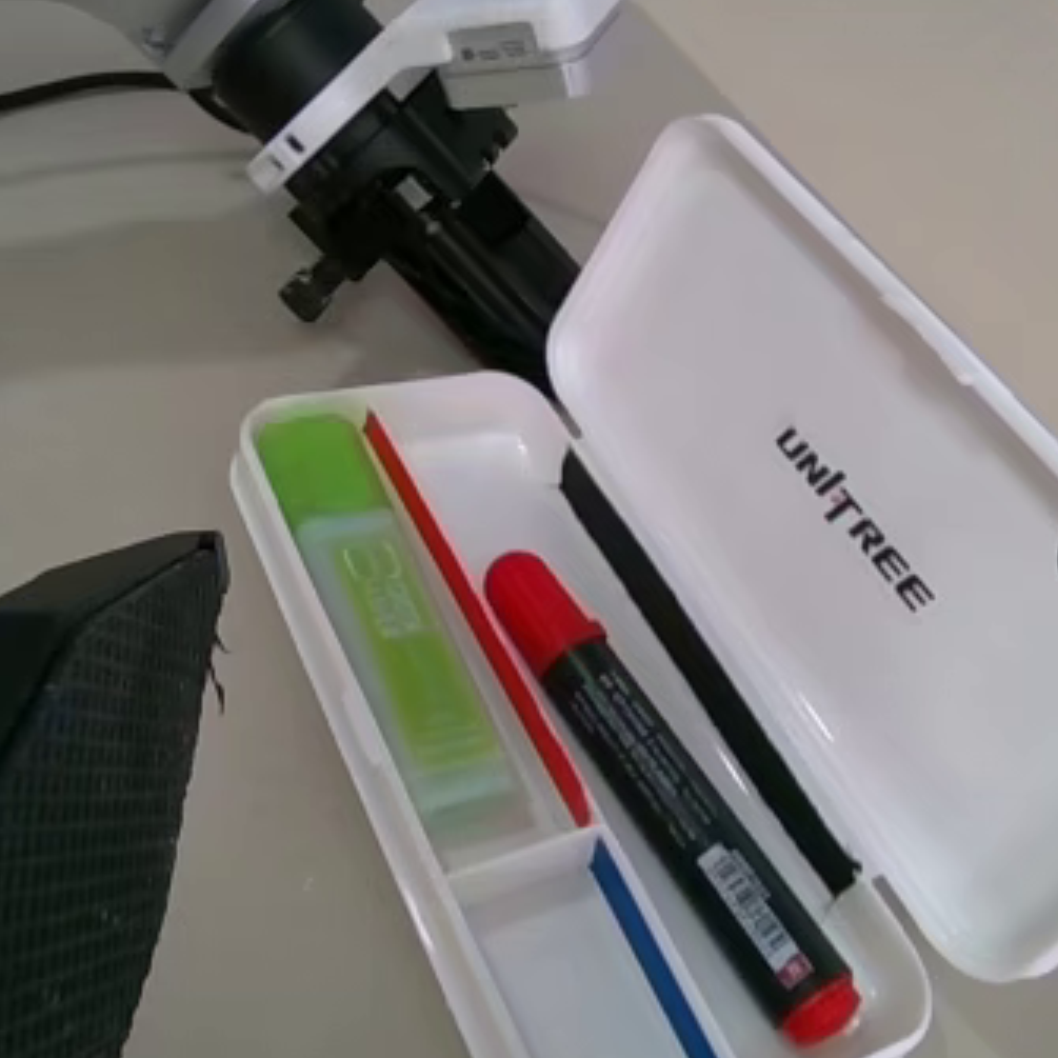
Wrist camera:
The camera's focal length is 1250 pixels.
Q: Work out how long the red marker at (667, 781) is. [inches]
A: 5.0 inches
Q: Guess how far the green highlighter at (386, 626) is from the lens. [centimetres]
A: 28.3 centimetres
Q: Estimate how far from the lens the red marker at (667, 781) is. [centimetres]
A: 27.0 centimetres
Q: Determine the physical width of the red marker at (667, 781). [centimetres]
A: 1.8 centimetres
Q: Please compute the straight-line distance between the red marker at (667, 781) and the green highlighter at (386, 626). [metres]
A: 0.071 metres
